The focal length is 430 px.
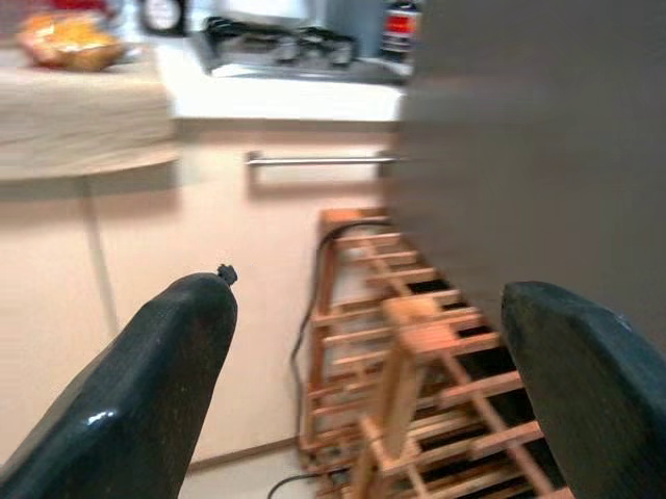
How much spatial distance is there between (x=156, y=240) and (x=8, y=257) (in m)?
0.156

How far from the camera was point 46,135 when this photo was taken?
1.328 ft

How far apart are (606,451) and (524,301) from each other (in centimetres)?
3.2

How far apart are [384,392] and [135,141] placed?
37.1 cm

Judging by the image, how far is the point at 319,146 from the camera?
1.767 feet

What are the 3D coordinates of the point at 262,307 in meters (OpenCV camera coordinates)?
(-0.113, 0.087, 0.647)

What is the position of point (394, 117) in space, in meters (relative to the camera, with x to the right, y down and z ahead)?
(0.074, -0.168, 0.537)

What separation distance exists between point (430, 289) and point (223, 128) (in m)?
0.301

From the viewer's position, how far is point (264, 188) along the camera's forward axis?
543 mm

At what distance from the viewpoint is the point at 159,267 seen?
549mm

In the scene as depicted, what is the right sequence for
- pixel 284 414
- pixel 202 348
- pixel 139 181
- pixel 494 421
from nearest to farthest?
pixel 202 348
pixel 494 421
pixel 139 181
pixel 284 414

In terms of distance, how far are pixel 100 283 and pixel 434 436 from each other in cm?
45.2

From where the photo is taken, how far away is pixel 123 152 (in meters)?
0.436

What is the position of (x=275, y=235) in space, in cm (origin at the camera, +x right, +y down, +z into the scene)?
(-8.5, -2.1, 58.6)

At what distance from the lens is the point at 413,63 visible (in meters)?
0.484

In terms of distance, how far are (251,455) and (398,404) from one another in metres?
0.594

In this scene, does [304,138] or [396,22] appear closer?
[304,138]

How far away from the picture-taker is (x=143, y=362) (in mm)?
62

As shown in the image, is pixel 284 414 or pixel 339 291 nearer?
pixel 339 291

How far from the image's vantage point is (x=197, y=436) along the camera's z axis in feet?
0.263

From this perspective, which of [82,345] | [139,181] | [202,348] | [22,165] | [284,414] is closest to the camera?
[202,348]

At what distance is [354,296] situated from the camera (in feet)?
2.244

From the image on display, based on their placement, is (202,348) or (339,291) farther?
(339,291)
